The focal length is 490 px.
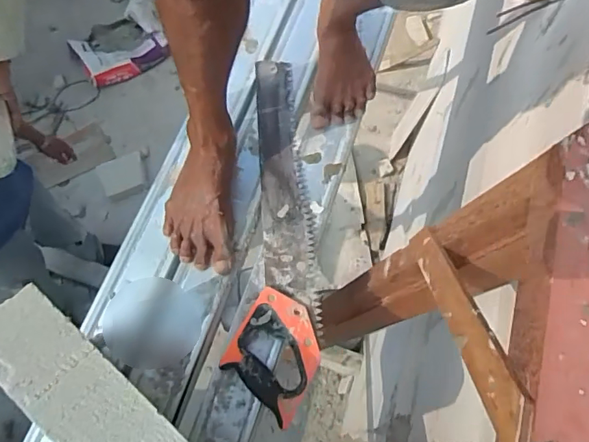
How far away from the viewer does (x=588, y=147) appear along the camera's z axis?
0.421 metres

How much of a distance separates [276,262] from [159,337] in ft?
0.612

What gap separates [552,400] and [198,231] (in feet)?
1.569

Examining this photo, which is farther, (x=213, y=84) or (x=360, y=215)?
(x=360, y=215)

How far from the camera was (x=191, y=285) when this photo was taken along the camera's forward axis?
0.678 meters

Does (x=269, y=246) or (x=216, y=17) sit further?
(x=269, y=246)

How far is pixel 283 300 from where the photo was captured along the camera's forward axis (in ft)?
2.140

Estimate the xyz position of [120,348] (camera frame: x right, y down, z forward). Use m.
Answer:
(-0.226, 0.165, 0.625)

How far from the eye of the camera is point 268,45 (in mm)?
869

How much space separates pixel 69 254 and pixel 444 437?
2067 mm

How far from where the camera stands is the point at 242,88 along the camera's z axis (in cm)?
83.0

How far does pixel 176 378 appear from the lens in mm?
624

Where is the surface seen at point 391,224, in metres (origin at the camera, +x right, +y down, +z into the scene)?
(0.520, 0.022, 2.697)

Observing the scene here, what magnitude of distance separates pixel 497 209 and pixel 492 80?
0.912 metres

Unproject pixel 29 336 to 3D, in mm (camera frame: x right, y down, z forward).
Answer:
(-241, 105, 436)

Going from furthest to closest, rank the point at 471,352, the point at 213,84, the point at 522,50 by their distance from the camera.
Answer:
the point at 522,50 → the point at 213,84 → the point at 471,352

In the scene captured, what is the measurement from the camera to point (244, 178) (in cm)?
75.7

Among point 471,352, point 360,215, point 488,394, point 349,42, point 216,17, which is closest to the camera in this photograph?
point 488,394

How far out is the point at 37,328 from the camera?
44.0cm

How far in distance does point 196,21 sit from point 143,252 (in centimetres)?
34.3

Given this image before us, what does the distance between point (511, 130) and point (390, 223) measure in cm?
171.3

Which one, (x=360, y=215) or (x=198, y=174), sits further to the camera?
(x=360, y=215)

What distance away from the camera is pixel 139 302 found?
2.177ft
